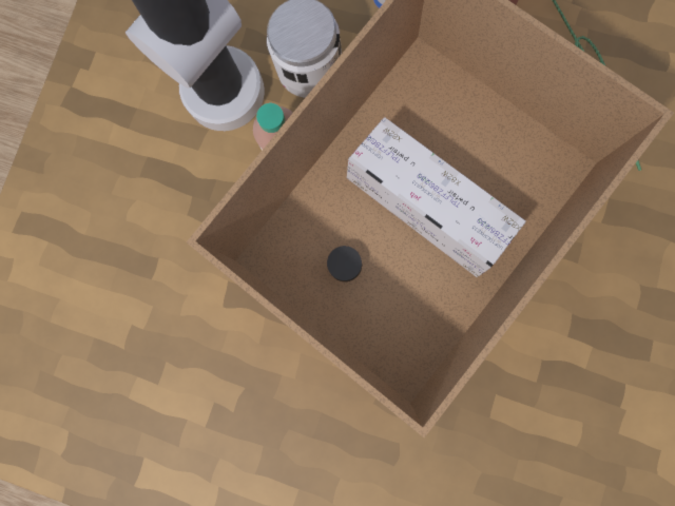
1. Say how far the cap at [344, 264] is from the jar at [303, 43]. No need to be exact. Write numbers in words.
Two hundred sixty-seven millimetres.
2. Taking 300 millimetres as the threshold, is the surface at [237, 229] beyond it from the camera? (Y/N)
Y.
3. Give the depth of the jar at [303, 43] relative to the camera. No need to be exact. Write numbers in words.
Six hundred fifty-four millimetres.
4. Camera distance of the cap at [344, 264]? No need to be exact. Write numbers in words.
Six hundred ninety-one millimetres.
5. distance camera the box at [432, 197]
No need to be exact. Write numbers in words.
Six hundred fifty-two millimetres.
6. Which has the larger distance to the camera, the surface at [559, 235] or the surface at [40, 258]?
The surface at [40, 258].
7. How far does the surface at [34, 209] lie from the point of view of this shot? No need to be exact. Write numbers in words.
Seven hundred fifty-four millimetres.
